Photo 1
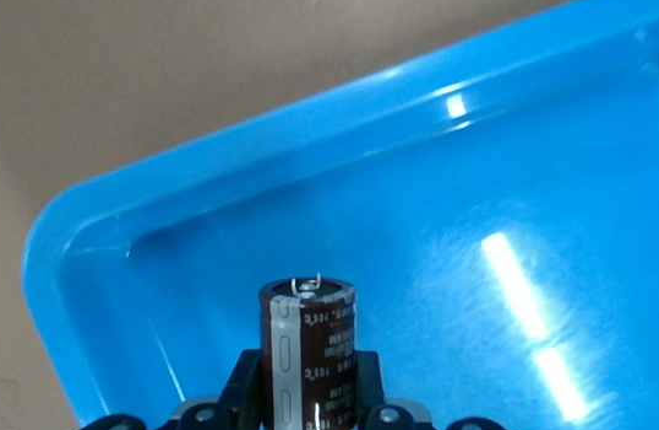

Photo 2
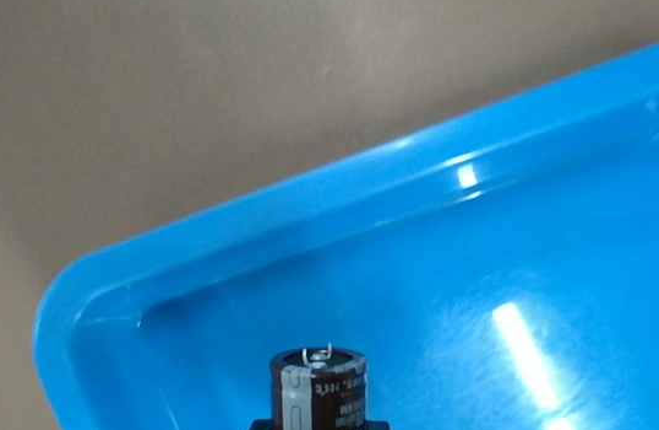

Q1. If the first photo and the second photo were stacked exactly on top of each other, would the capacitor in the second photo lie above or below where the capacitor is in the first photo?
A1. below

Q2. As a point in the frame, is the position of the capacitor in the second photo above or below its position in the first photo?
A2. below

